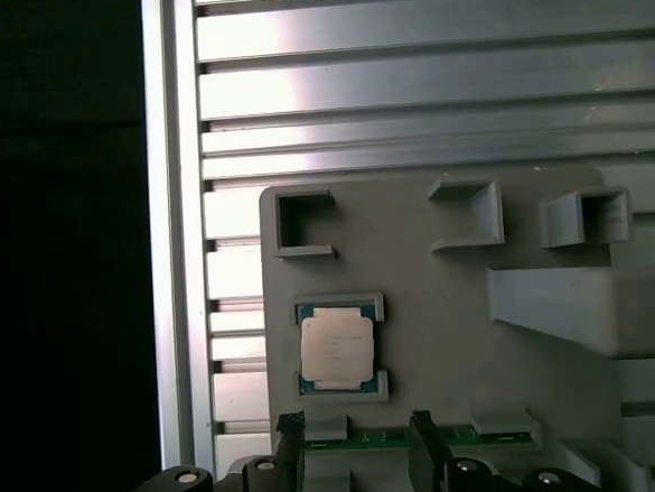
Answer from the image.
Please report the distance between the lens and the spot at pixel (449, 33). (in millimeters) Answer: 293 mm.
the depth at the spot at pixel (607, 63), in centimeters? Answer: 28.6 cm.
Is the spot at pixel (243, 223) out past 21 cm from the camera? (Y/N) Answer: Y.
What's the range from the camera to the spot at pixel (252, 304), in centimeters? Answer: 29.3 cm.
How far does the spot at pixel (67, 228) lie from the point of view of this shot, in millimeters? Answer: 1180 mm.
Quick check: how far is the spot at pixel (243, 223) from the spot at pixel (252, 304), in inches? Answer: 2.1 in.
